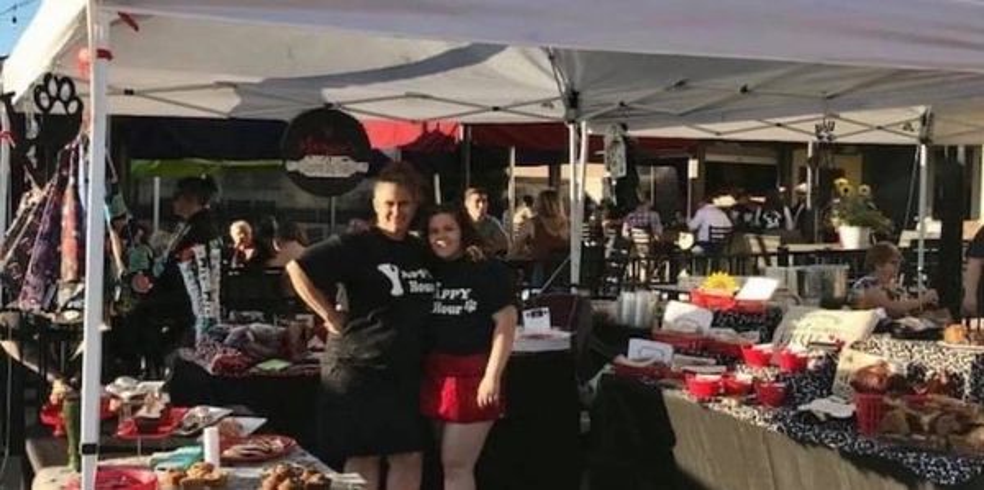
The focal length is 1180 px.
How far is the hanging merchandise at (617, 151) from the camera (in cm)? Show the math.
Endpoints: (614, 124), (616, 179)
Physical span ≈ 36.6 cm
Apparent span = √((616 − 614)² + (179 − 124)²) = 55 px
Depth = focal length × physical span ÷ apparent span = 1180 × 36.6 ÷ 55 = 785.2 cm
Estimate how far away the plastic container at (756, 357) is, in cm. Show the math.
Endpoints: (741, 355), (771, 355)
Physical span ≈ 12.2 cm
Apparent span = 771 − 741 = 30 px
Depth = focal length × physical span ÷ apparent span = 1180 × 12.2 ÷ 30 = 479.9 cm
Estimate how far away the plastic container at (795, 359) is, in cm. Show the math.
Endpoints: (778, 361), (808, 361)
Physical span ≈ 11.4 cm
Apparent span = 808 − 778 = 30 px
Depth = focal length × physical span ÷ apparent span = 1180 × 11.4 ÷ 30 = 448.4 cm
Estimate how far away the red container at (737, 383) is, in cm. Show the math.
Endpoints: (722, 384), (752, 384)
Physical span ≈ 11.4 cm
Apparent span = 752 − 722 = 30 px
Depth = focal length × physical span ÷ apparent span = 1180 × 11.4 ÷ 30 = 448.4 cm
